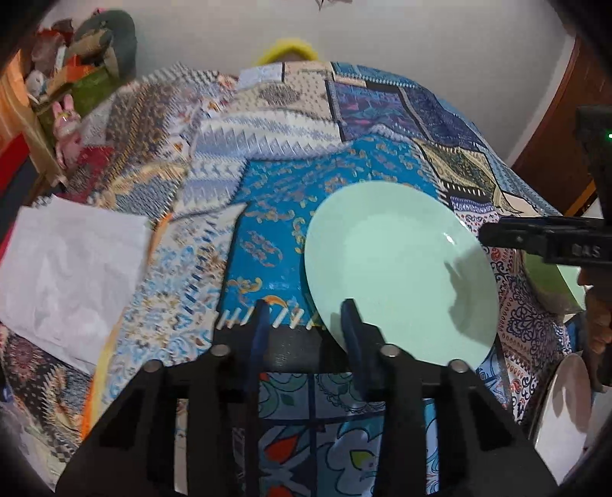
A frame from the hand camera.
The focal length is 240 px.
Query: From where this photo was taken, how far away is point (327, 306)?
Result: 5.3 inches.
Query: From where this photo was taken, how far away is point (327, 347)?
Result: 5.2 inches.
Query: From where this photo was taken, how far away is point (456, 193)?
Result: 9.5 inches.
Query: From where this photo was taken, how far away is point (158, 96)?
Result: 17.0 inches.
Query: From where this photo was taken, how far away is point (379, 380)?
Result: 2.7 inches.
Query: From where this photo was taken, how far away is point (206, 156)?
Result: 11.9 inches.
